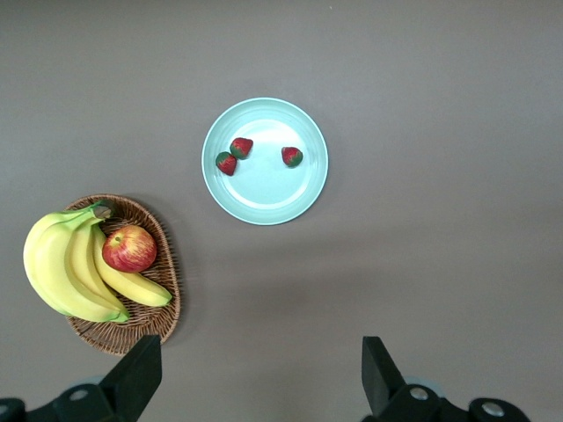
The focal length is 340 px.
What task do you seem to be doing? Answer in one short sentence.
I seem to be about to move fruit between the plate and the basket, though nothing is gripped yet.
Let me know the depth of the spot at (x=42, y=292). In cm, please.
48.6
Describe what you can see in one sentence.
A light blue plate with three strawberries and a brown wicker basket holding bananas and a red apple sit on a plain grey surface, with two black gripper parts at the bottom edge.
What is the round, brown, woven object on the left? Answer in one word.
Basket
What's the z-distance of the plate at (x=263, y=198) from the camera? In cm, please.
55.6
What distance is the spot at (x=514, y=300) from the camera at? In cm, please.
57.1
